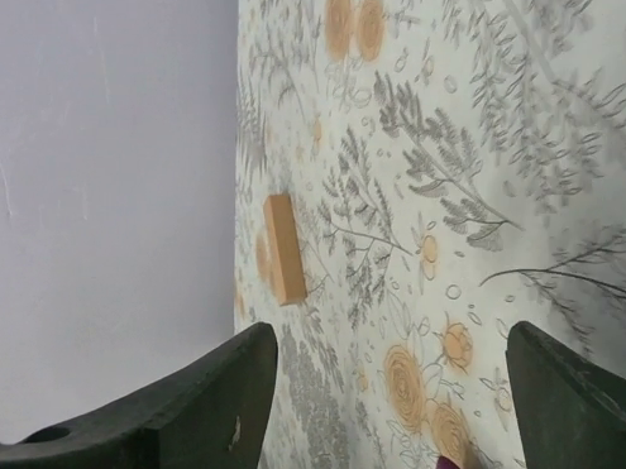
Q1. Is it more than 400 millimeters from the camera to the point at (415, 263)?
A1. No.

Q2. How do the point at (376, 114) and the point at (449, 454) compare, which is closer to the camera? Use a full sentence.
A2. Comparing the point at (376, 114) with the point at (449, 454), the nearer to the camera is the point at (449, 454).

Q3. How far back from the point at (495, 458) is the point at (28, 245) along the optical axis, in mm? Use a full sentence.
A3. The distance from the camera to the point at (28, 245) exceeds that to the point at (495, 458) by 445 millimeters.

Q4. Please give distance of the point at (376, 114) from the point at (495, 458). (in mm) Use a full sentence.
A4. A straight line from the point at (376, 114) to the point at (495, 458) would be 150 millimeters long.

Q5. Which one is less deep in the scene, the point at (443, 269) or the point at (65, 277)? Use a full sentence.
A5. The point at (443, 269) and the point at (65, 277) differ in depth, and the closer of them is the point at (443, 269).

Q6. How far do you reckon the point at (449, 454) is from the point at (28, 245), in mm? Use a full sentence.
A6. In the real scene, the point at (449, 454) and the point at (28, 245) are separated by 546 millimeters, point to point.

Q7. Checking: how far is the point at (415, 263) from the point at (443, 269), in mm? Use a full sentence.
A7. Between the point at (415, 263) and the point at (443, 269), the distance is 22 millimeters.

